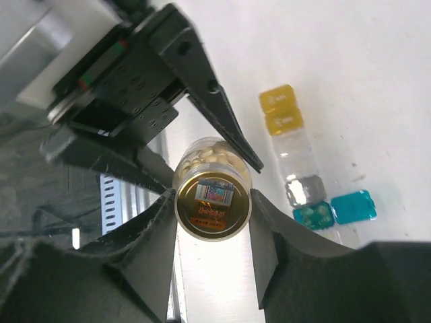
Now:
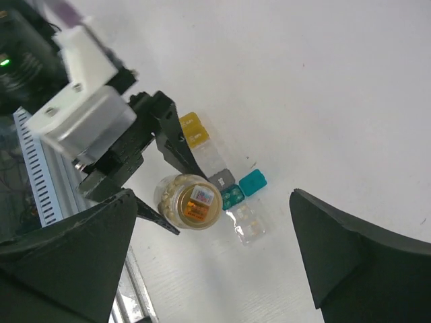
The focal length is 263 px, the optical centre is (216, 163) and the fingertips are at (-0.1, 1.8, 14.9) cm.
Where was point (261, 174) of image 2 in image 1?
[370, 200]
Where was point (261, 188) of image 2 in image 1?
[366, 219]
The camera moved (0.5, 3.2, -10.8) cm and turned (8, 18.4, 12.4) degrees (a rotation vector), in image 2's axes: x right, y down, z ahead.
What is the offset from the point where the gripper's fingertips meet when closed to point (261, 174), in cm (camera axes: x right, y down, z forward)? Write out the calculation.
Same point in image 1: (370, 200)
Lens distortion: small
Corrected for the turn = (370, 200) rotated by (-8, -18.4, -12.4) degrees = (281, 209)
Shift in y = 209 - 174 = 35 px
Pixels from centre = 209 - 163 = 46 px
Depth = (focal length · move down - pixels from centre · move ahead) / shift = (263 · 3.2 - 46 · (-10.8)) / 35 = (841.6 - (-496.8)) / 35 = 1338.4 / 35 = 38.2 cm
Right of the camera = (x - centre x) · depth / focal length = (261 - 216) · 38.2 / 263 = 6.5 cm
Down from the camera = (y - centre y) · depth / focal length = (174 - 163) · 38.2 / 263 = 1.6 cm
Offset = (right, down, depth) - fingertips = (6.5, 1.6, 38.2) - (-0.1, 1.8, 14.9) = (6.6, -0.2, 23.3) cm
Between the fingers? no
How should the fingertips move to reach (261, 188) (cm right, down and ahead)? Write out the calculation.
Same point in image 1: (366, 219)
Lens distortion: small
Corrected for the turn = (366, 219) rotated by (-8, -18.4, -12.4) degrees = (283, 227)
Shift in y = 227 - 188 = 39 px
Pixels from centre = 227 - 163 = 64 px
Depth = (focal length · move down - pixels from centre · move ahead) / shift = (263 · 3.2 - 64 · (-10.8)) / 39 = (841.6 - (-691.2)) / 39 = 1532.8 / 39 = 39.3 cm
Right of the camera = (x - centre x) · depth / focal length = (261 - 216) · 39.3 / 263 = 6.7 cm
Down from the camera = (y - centre y) · depth / focal length = (188 - 163) · 39.3 / 263 = 3.7 cm
Offset = (right, down, depth) - fingertips = (6.7, 3.7, 39.3) - (-0.1, 1.8, 14.9) = (6.8, 1.9, 24.4) cm
Between the fingers? no
